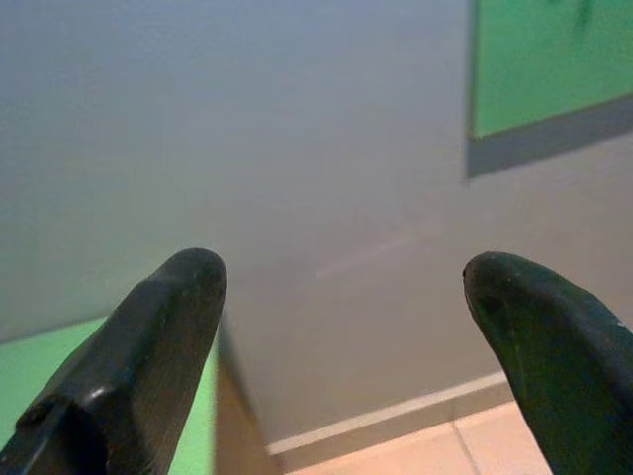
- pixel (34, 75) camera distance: 326 mm
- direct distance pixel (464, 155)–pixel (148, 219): 348 mm
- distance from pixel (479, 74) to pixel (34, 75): 389 mm
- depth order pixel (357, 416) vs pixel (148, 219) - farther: Pixel (357, 416)
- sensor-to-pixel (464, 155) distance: 448 mm
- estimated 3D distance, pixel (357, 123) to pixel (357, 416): 593 mm
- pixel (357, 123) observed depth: 401 mm
